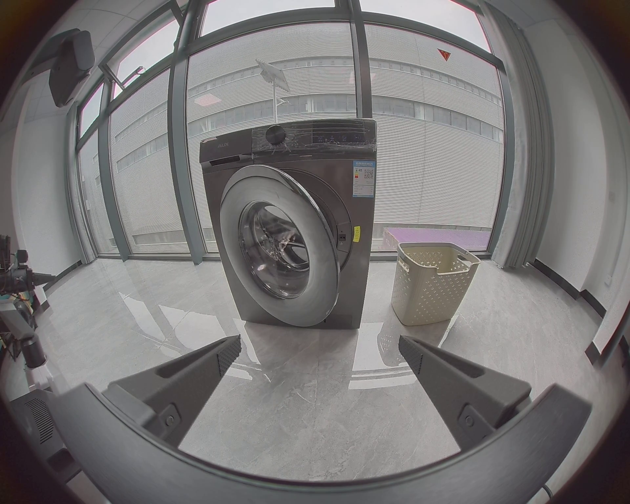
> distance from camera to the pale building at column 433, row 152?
39.6in.
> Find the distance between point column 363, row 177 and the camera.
18.5in.
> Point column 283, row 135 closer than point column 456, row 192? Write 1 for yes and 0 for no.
1
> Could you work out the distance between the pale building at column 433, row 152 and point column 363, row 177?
41.7in.
